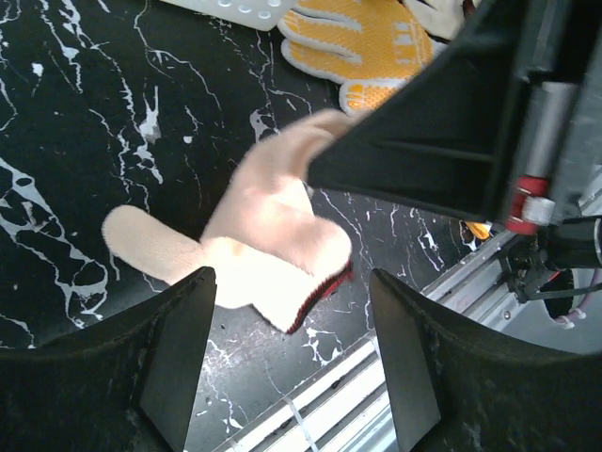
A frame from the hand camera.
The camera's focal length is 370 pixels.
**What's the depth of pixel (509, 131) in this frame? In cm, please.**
Looks like 12.2cm.

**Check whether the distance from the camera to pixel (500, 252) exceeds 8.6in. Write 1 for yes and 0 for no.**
1

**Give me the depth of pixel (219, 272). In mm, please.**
Maybe 234mm.

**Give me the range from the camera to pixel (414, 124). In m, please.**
Maybe 0.146m.

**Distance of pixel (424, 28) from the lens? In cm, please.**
37.6cm from the camera.

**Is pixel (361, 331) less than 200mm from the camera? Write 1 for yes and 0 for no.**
0

